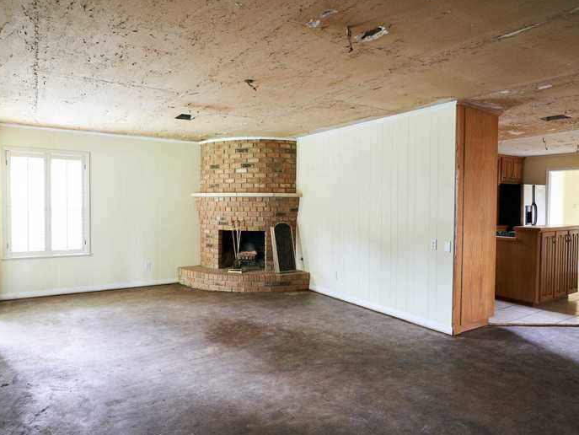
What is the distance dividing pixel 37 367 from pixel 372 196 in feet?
13.4

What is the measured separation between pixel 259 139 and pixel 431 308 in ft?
12.4

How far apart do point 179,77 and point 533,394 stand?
3.79 metres

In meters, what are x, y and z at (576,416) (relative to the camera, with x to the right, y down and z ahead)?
(1.92, 1.33, 2.74)

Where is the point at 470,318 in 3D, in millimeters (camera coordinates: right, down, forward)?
(2021, 1124, 4561)

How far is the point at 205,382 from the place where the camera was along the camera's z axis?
3208 millimetres

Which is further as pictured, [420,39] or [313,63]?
[313,63]

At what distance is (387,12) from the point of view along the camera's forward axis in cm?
227

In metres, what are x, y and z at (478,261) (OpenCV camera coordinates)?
(2.12, 0.50, 4.59)

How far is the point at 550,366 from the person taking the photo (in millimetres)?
3598

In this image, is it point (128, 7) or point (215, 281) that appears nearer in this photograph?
point (128, 7)

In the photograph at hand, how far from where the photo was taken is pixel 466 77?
344cm

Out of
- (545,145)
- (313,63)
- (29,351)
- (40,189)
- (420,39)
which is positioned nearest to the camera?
(420,39)

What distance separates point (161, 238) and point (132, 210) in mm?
676

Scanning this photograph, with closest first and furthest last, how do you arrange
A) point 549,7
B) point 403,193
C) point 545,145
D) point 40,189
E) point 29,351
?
point 549,7, point 29,351, point 403,193, point 40,189, point 545,145

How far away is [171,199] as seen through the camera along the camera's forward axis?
702 cm

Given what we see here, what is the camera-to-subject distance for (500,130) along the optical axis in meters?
5.92

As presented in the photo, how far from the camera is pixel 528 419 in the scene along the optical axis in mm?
2702

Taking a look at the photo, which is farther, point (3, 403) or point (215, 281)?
point (215, 281)

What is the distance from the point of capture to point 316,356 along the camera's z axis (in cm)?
379

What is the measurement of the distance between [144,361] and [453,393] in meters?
2.59

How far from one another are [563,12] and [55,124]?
5.89 metres

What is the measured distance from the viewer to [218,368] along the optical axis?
3474 millimetres
